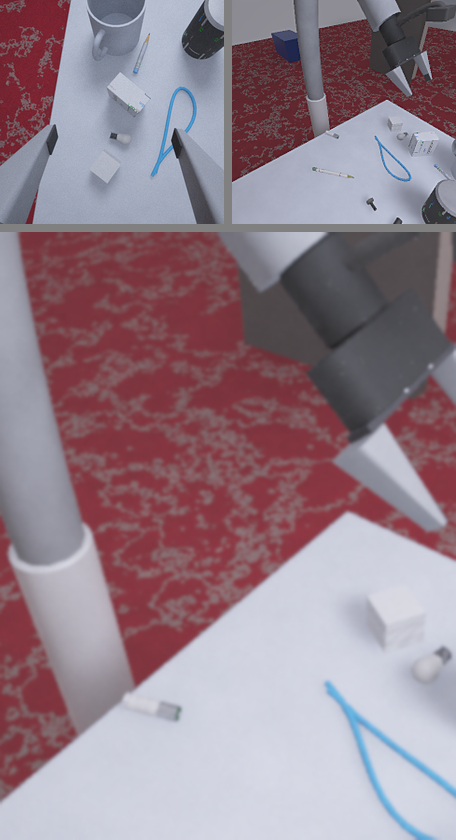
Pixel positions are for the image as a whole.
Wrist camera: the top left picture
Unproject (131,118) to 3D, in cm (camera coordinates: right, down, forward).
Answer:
(3.8, 1.2, 36.2)

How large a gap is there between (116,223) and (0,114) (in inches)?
38.80

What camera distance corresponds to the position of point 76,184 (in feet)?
1.157

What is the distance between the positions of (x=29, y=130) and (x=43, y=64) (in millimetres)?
383

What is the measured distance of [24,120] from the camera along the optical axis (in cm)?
106.7

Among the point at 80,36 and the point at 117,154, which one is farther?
the point at 80,36

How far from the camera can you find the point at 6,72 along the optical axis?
1101 millimetres

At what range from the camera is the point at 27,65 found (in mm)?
1101

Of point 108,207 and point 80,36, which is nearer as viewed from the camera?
point 108,207

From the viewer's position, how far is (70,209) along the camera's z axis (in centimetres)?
34.9

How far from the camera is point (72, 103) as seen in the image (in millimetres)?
370

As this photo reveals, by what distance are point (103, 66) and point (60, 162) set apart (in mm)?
201

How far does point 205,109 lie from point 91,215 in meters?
0.290

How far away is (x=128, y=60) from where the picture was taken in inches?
14.74

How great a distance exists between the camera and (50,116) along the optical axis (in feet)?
3.489

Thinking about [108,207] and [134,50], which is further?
[134,50]

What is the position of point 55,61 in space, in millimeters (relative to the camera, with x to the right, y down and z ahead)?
(-321, -289, 1097)
